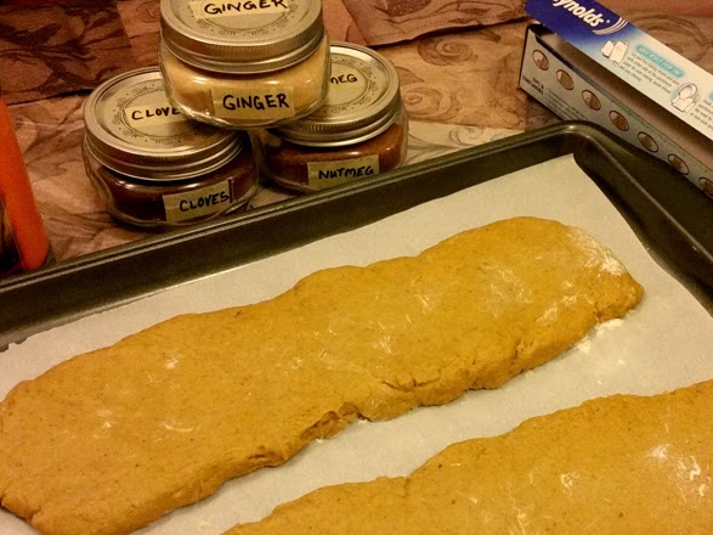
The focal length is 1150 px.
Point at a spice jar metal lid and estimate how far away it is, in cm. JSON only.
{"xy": [151, 131], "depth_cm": 51.8}
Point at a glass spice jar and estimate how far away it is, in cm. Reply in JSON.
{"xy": [160, 156], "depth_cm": 50.7}
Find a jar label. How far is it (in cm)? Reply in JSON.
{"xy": [253, 102], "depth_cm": 50.0}
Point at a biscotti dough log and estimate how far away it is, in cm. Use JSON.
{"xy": [284, 375], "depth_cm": 47.8}
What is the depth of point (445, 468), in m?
0.45
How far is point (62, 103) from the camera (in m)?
0.62
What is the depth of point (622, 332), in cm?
51.2
